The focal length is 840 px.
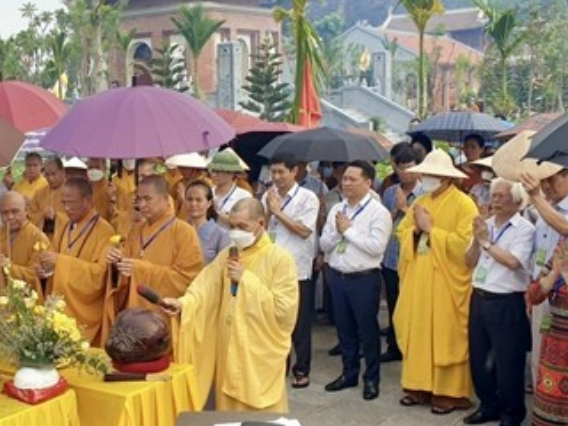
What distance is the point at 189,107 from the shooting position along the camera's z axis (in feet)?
14.7

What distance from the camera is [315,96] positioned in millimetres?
11362

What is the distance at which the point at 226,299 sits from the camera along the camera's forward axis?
4478 millimetres

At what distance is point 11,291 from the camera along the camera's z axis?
352 centimetres

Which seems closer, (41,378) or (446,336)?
(41,378)

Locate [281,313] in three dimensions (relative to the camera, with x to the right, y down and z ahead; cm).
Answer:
(-2, 53, 443)

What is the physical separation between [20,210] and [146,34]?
36.9 m

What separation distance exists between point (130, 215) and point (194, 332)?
57.1 inches

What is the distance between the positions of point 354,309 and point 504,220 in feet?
4.21

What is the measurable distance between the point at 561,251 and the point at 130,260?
85.7 inches

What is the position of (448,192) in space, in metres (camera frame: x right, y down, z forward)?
(1.06, -0.13, 5.60)

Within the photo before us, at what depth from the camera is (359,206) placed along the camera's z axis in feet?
19.0

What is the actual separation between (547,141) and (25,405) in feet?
7.98

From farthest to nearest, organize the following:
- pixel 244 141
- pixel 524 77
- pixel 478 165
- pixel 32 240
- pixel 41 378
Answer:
1. pixel 524 77
2. pixel 244 141
3. pixel 478 165
4. pixel 32 240
5. pixel 41 378

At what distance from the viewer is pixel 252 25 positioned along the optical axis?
41895mm

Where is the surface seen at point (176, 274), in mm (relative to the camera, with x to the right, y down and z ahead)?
(-602, 344, 4654)

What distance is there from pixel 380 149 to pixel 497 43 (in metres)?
18.6

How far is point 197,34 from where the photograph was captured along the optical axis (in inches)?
1329

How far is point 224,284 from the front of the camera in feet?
14.8

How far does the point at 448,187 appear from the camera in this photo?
5.61 metres

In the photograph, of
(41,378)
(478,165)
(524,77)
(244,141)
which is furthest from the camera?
(524,77)

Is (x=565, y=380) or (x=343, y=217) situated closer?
(x=565, y=380)

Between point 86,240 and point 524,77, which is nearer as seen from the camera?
point 86,240
